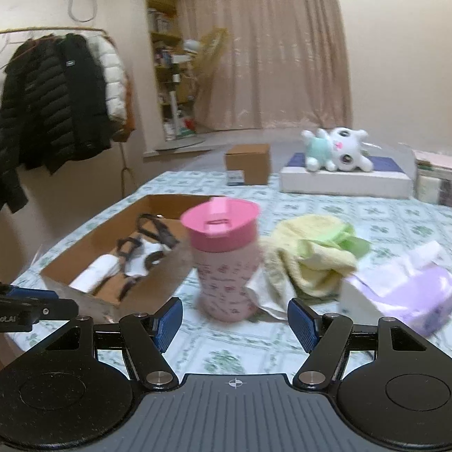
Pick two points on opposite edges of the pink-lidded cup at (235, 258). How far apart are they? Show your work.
Physical size ≈ 7.9 cm
Endpoints: (194, 260), (260, 258)
Size in pixels = √((260 − 194)² + (260 − 258)²) = 66 px
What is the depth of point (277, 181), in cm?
78.8
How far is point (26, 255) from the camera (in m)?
1.169
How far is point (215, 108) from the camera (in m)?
2.241
